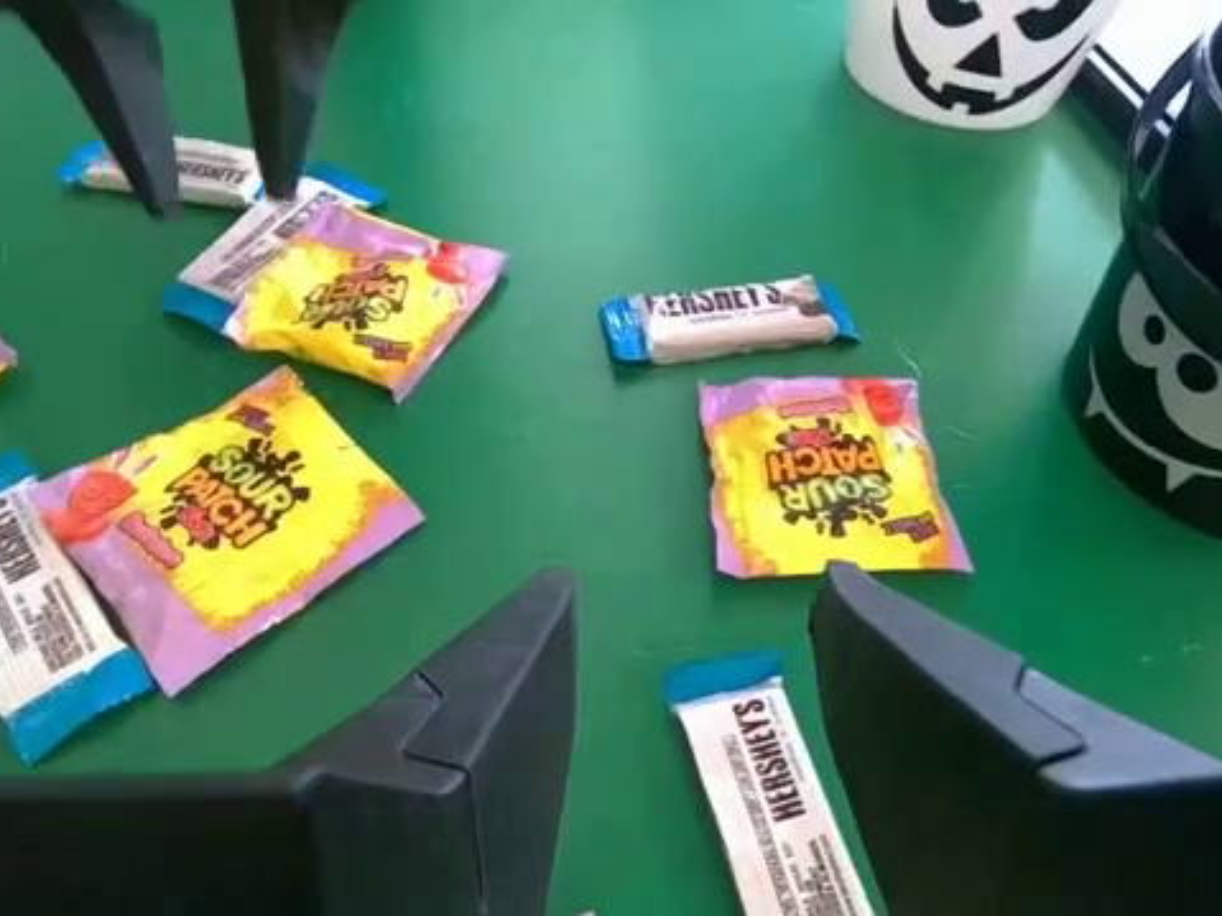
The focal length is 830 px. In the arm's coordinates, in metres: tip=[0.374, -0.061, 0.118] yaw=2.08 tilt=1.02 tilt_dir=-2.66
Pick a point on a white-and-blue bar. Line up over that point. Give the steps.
White-and-blue bar: pixel (756, 789)
Going straight down, the gripper lands at: (643, 832)
Error right in the image ≈ 0.028 m
Error up in the image ≈ 0.009 m
Image right, in the arm's axes = (cos(yaw), sin(yaw)) = (cos(2.08), sin(2.08)) = (-0.487, 0.873)
Image up, in the arm's axes = (-sin(yaw), cos(yaw)) = (-0.873, -0.487)
Move = error right · image right + error up · image up = 0.028 · (-0.487, 0.873) + 0.009 · (-0.873, -0.487) = (-0.021, 0.020) m
New position = tip + move = (0.374, -0.061) + (-0.021, 0.020) = (0.353, -0.041) m
Length of the move = √((-0.021)² + 0.020²) = 0.029 m
Lined up before the move (within 0.02 m)? 0.029 ≥ 0.02, so no
